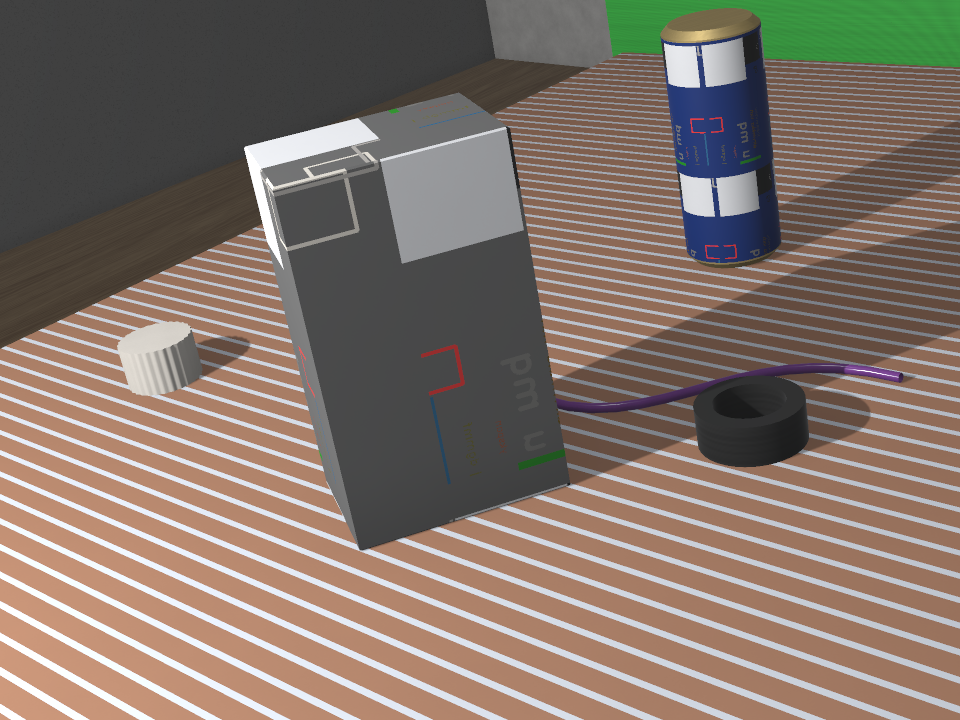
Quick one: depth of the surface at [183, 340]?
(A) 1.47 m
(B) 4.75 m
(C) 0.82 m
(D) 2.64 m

C

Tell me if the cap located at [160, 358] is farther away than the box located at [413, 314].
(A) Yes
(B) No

A

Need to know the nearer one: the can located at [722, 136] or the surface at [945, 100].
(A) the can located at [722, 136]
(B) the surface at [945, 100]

A

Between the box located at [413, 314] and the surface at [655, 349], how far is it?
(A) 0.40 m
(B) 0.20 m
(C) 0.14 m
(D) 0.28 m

B

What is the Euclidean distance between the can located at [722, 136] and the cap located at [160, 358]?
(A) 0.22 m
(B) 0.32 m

B

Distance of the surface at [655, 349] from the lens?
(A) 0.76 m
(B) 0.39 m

A

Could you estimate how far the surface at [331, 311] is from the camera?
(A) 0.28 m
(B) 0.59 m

B

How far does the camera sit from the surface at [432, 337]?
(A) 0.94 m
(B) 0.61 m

B

